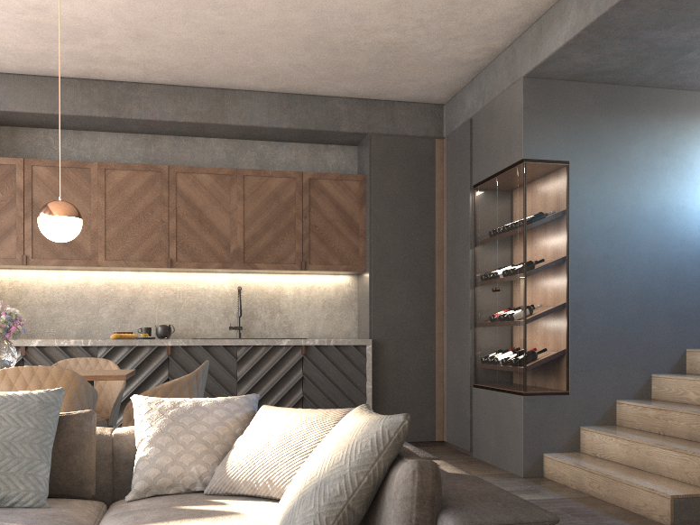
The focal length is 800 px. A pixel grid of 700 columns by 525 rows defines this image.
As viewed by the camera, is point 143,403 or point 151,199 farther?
point 151,199

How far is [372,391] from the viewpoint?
688 centimetres

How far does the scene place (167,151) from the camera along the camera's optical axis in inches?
285

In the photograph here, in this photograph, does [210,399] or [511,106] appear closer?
[210,399]

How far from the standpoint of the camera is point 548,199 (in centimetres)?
553

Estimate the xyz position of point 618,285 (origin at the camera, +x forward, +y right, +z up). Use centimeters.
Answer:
(558, 190, -16)

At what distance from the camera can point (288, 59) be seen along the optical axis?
6.18 meters

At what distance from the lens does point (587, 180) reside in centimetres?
560

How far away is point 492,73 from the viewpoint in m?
6.15

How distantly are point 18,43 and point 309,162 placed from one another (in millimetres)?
2588

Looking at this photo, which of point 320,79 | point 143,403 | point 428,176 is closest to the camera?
point 143,403

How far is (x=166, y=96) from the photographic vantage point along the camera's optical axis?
6802mm

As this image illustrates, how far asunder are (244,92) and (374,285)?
6.43ft

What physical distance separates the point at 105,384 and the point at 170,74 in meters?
2.62

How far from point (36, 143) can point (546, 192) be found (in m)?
4.32

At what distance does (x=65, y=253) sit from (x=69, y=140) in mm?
1062

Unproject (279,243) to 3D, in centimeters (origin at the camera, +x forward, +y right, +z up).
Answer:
(701, -61, 16)

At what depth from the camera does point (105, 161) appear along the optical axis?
23.4 feet

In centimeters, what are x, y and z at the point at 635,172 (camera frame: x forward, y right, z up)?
(568, 203, 64)

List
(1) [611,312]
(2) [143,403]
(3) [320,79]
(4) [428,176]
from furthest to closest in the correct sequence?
(4) [428,176]
(3) [320,79]
(1) [611,312]
(2) [143,403]

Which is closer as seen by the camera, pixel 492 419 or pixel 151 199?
pixel 492 419

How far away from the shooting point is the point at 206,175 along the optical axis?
22.8 ft

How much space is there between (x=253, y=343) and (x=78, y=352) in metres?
1.39
